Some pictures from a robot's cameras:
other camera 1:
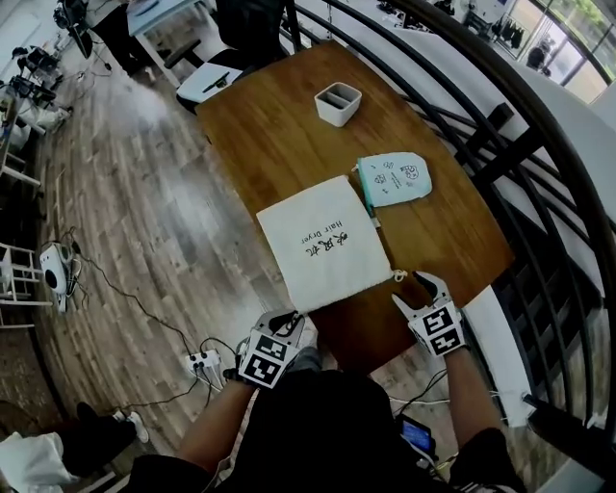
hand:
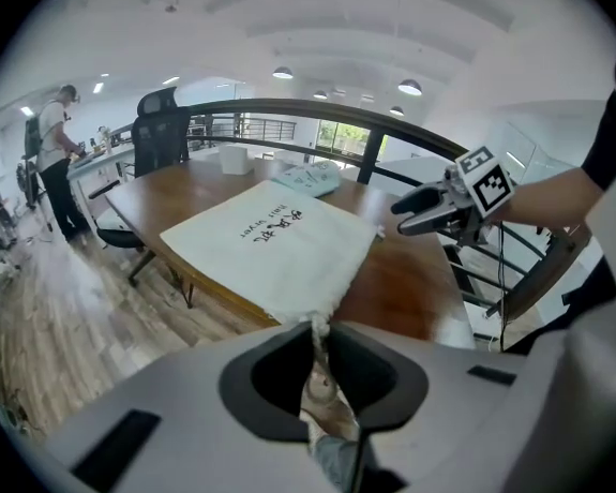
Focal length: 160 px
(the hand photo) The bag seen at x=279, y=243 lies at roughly 9.2 inches from the camera.
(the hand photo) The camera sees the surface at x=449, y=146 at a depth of 18.1 inches.
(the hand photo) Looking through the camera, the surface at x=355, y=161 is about 27.1 inches away.
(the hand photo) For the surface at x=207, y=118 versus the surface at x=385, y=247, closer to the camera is the surface at x=385, y=247.
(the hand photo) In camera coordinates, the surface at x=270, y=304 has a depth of 6.5 inches.
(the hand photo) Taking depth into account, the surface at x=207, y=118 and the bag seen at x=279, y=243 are 220.7 inches apart.
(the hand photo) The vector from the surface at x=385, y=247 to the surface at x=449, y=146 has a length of 24.5 inches.
